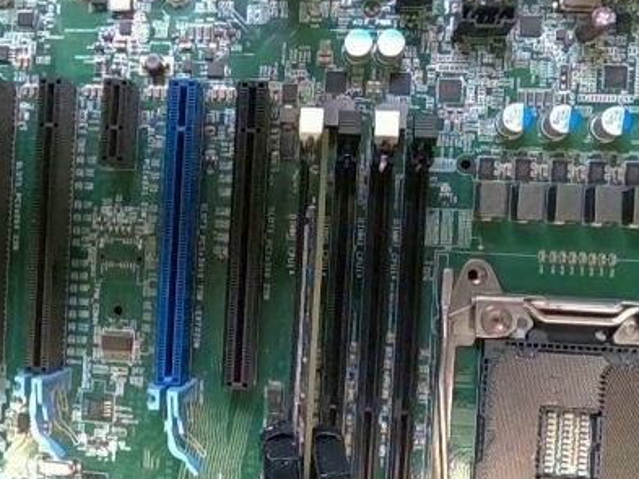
what is distance of point (178,327) to the camera
(A) 55 cm
(B) 11 cm
(C) 32 cm
(D) 18 cm
-> D
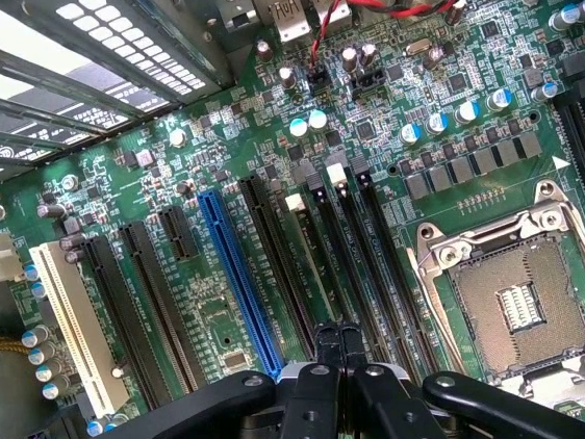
what is distance of the white latch located at (295,203) to the camera
(A) 32 cm
(B) 17 cm
(C) 118 cm
(D) 62 cm
-> B
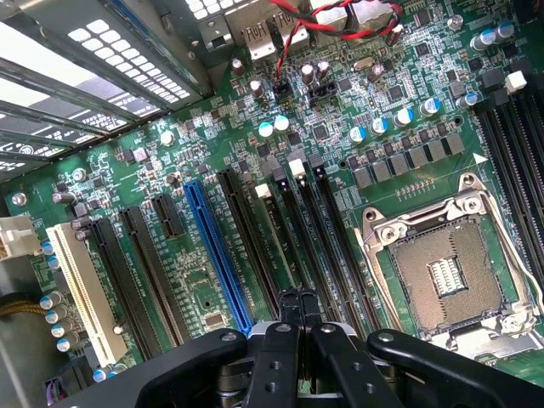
what is distance of point (23,200) to the camera
(A) 20 cm
(B) 46 cm
(C) 31 cm
(D) 13 cm
-> A
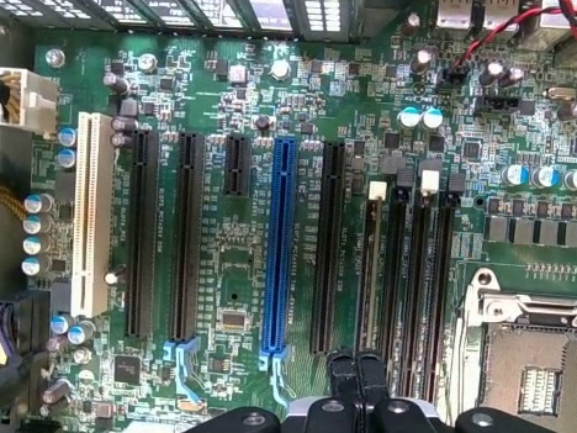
what is distance of the processor socket located at (544,371) to the camera
(A) 20 cm
(B) 60 cm
(C) 35 cm
(D) 104 cm
-> A
